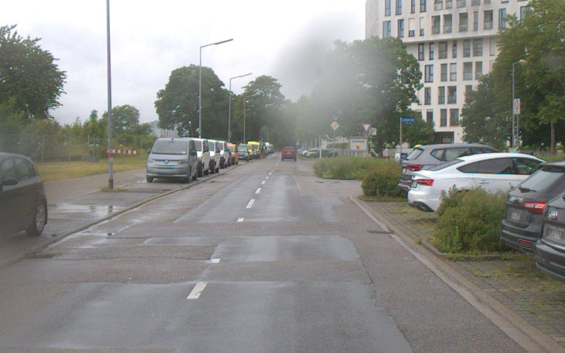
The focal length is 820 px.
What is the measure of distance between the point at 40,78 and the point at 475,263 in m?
73.7

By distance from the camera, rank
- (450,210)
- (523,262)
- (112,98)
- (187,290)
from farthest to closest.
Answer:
1. (112,98)
2. (450,210)
3. (523,262)
4. (187,290)

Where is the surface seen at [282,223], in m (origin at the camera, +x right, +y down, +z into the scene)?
(0.00, 0.87, 16.27)

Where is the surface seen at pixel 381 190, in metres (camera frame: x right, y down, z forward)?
(2.97, 0.42, 24.69)

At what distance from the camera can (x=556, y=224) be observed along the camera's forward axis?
325 inches

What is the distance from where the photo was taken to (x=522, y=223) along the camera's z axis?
10284 mm

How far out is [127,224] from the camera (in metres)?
16.9

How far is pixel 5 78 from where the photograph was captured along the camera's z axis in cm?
7893

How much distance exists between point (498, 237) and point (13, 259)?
707 cm

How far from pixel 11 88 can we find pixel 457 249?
240ft

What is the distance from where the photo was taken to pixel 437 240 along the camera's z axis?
13059 mm

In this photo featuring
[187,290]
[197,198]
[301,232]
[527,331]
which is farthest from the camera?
[197,198]

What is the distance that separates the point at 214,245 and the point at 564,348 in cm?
715

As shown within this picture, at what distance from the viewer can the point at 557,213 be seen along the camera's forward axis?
7911 millimetres

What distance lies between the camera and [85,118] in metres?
80.3

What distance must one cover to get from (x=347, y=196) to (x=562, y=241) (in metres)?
17.4

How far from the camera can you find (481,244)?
40.0 ft

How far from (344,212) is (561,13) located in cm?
6336

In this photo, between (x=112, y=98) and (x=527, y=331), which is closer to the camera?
(x=527, y=331)

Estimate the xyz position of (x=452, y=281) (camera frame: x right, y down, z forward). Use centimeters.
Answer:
(203, 119, 981)

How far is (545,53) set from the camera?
251 feet

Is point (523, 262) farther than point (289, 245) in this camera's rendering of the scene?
No

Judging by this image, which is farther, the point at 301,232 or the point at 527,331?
the point at 301,232
